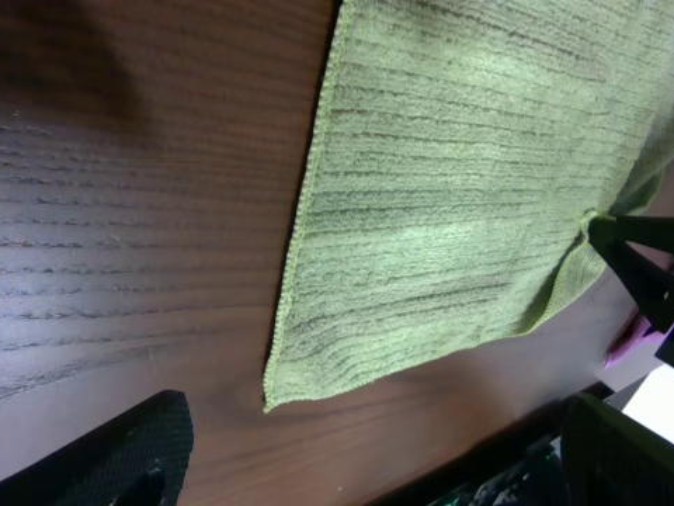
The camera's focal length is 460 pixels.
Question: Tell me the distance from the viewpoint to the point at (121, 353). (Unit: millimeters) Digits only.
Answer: 160

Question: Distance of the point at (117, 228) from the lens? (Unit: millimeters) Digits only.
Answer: 136

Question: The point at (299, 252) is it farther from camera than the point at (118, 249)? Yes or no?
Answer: yes

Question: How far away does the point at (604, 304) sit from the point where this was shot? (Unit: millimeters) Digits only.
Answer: 426

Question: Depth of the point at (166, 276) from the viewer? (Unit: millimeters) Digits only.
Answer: 153

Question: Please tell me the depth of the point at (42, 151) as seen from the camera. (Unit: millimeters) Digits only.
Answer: 116

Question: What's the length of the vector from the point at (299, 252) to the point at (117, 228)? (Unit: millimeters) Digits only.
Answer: 64

